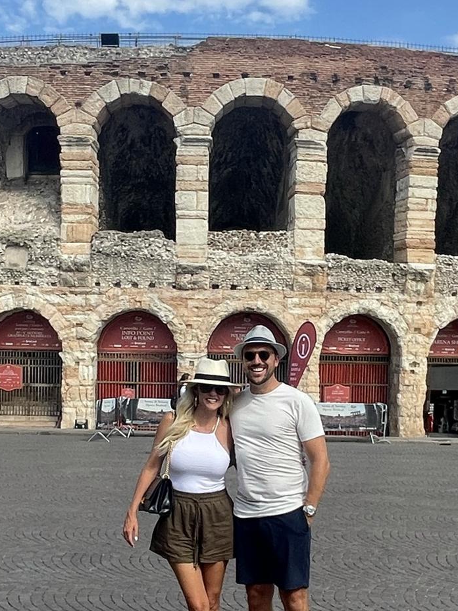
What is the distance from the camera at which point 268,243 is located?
2535 centimetres

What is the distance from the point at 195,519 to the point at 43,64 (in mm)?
24285

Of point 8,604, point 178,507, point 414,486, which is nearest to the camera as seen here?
point 178,507

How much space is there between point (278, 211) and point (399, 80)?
18.9 feet

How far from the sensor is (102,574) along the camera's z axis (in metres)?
6.67

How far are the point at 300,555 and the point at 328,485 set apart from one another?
9079mm

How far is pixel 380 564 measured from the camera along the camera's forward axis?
7.19 meters

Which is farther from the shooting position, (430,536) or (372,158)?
(372,158)

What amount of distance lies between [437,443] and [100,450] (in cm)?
1006

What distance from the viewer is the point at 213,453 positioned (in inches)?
160

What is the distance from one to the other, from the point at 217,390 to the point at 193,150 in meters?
21.8

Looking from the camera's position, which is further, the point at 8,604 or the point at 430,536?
the point at 430,536

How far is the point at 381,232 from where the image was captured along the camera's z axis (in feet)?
92.4

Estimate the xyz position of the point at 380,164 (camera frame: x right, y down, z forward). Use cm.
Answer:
(511, -464, 2863)

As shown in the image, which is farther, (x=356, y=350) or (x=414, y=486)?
(x=356, y=350)

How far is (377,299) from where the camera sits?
25290 mm

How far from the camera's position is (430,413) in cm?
2610

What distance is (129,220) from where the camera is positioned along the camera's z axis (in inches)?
1195

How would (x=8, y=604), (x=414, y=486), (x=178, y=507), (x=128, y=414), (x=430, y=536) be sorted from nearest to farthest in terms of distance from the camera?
(x=178, y=507) → (x=8, y=604) → (x=430, y=536) → (x=414, y=486) → (x=128, y=414)

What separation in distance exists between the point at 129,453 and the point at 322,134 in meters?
12.8

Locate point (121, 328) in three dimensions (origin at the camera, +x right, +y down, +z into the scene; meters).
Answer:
(-3.36, 0.75, 25.50)

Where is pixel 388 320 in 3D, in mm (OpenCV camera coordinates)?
(4907, 503, 25235)

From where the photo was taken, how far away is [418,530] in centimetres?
886
